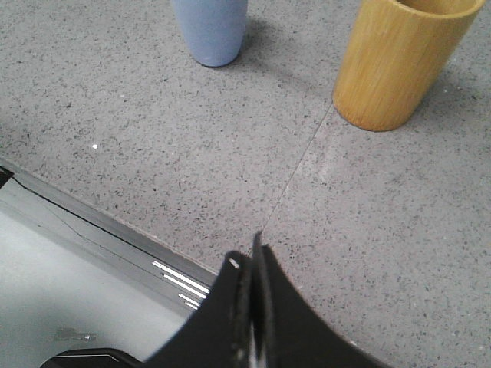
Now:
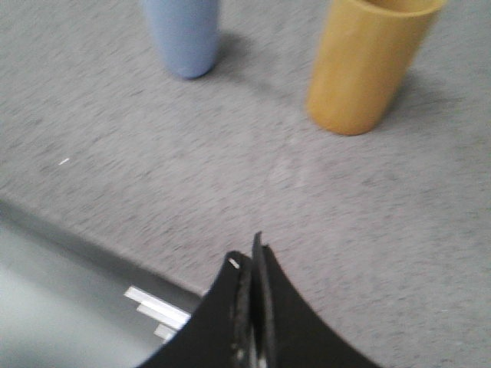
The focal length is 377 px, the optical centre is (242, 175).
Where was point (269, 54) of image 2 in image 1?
[298, 44]
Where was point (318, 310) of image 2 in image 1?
[342, 306]
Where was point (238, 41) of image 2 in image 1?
[265, 27]
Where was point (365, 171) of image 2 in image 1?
[394, 168]
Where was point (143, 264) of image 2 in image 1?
[170, 254]
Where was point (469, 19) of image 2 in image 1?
out of view
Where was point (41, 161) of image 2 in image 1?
[70, 146]
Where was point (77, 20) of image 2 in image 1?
[105, 2]
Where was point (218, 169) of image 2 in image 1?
[245, 161]
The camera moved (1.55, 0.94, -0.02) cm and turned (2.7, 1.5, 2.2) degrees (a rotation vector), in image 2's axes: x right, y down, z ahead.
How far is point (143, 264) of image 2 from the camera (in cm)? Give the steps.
Match in image 1: (170, 254)
Lens distortion: small
Corrected for the turn = (170, 254) rotated by (-2.7, -1.5, -2.2) degrees = (162, 276)
Disparity in x = 162 - 143 = 19 px
Pixels from centre = 162 - 242 = -80 px
Depth = (focal length * move right - pixels from centre * move ahead) / disparity = (377 * 1.55 - (-80) * (-0.02)) / 19 = (584.35 - 1.6) / 19 = 582.75 / 19 = 30.7 cm
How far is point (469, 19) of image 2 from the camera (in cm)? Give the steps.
Match in image 1: out of view, so can't triangulate
Estimated depth: about 47.5 cm
